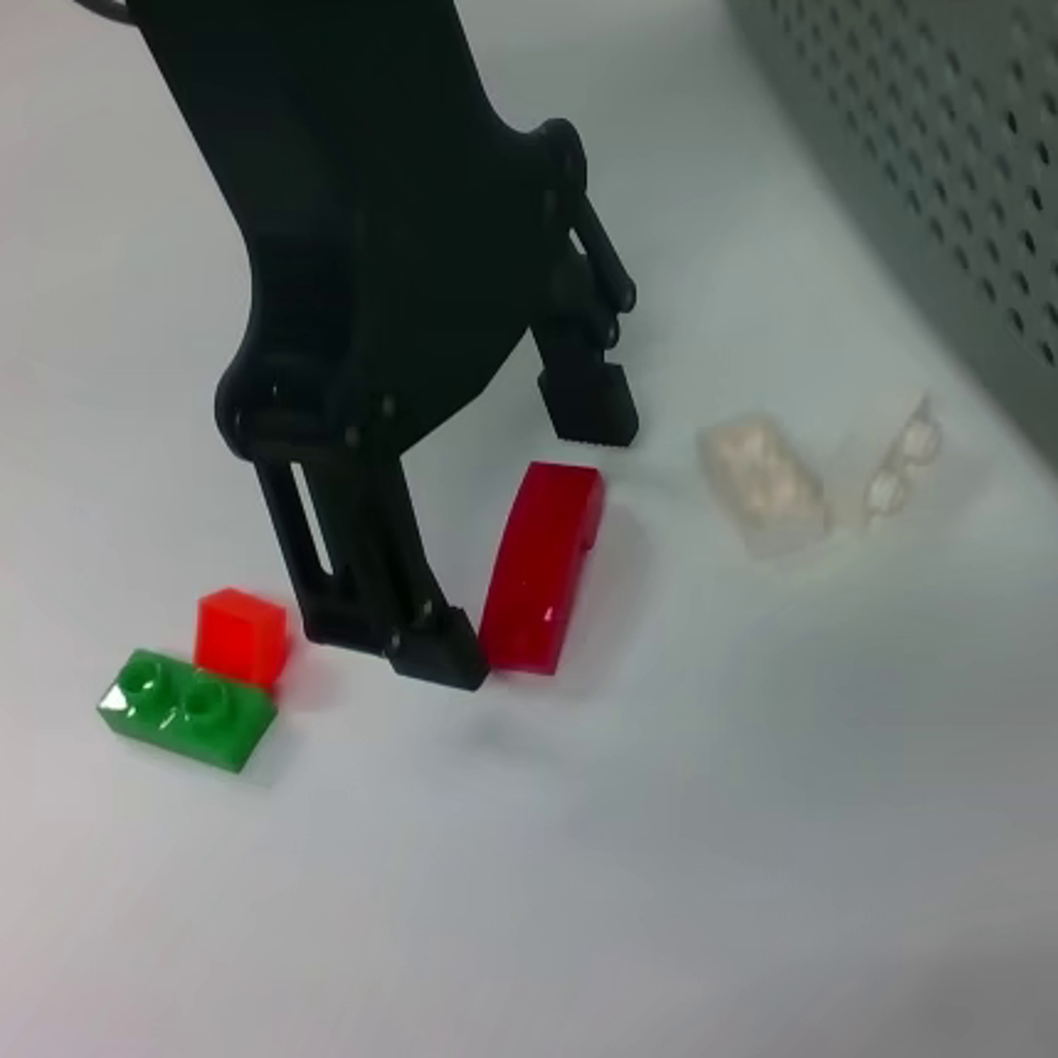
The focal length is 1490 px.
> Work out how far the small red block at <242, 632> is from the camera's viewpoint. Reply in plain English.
About 30.5 cm from the camera.
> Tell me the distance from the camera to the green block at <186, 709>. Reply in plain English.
29.7 cm or so.
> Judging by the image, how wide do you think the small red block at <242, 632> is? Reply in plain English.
It measures about 2.0 cm.
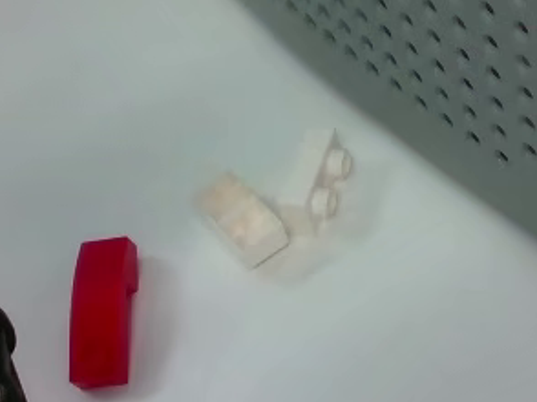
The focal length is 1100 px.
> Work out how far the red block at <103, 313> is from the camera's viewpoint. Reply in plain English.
About 31.9 cm from the camera.
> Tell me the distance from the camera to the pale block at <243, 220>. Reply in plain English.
33.7 cm or so.
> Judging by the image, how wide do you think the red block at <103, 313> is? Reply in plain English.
It measures about 1.7 cm.
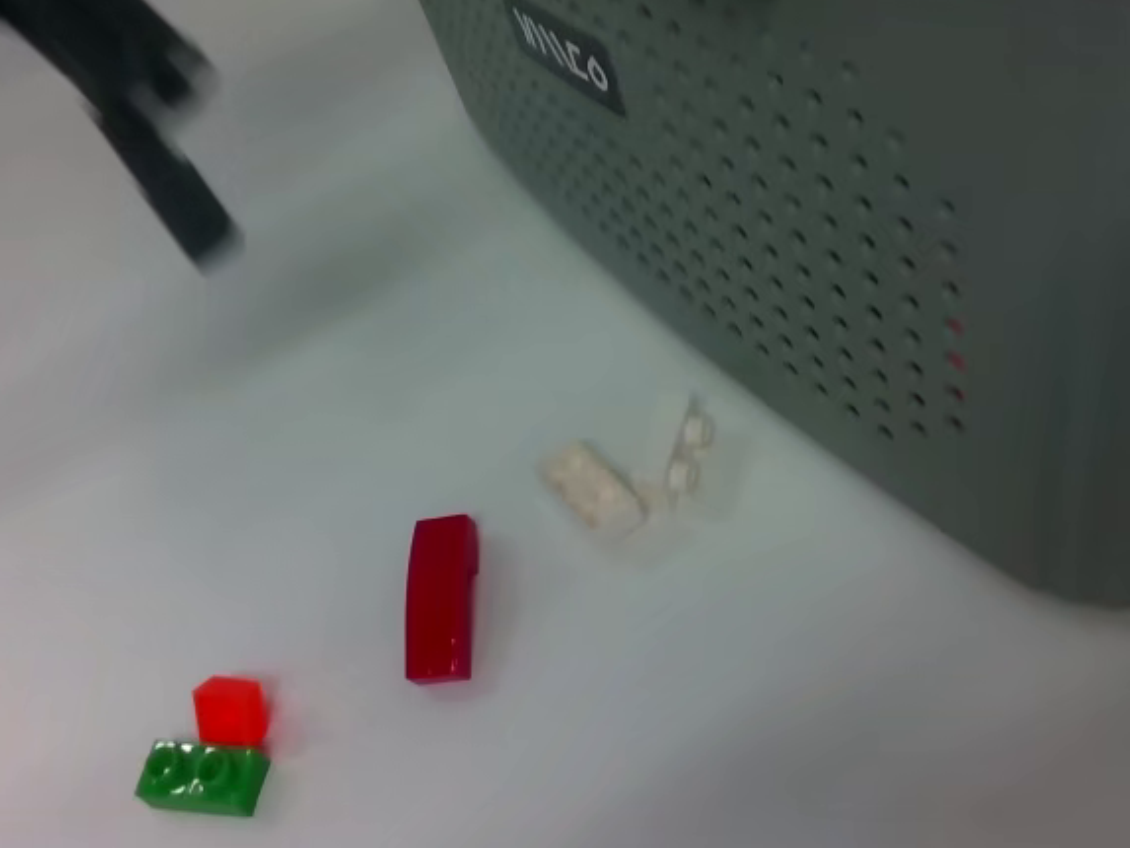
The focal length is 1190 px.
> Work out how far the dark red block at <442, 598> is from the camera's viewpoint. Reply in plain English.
About 31.5 cm from the camera.
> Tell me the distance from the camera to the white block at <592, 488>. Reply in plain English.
33.3 cm or so.
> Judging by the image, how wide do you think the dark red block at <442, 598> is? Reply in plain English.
It measures about 1.8 cm.
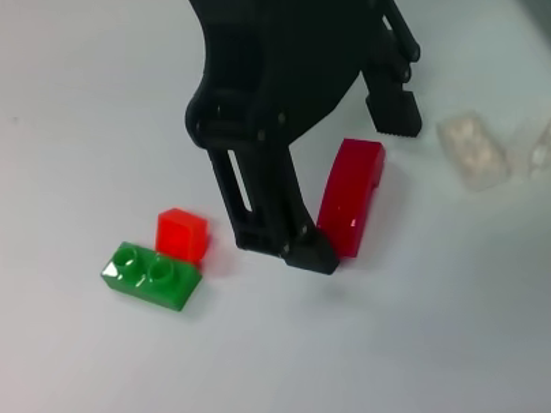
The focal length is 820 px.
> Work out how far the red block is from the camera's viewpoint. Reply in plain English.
About 30.0 cm from the camera.
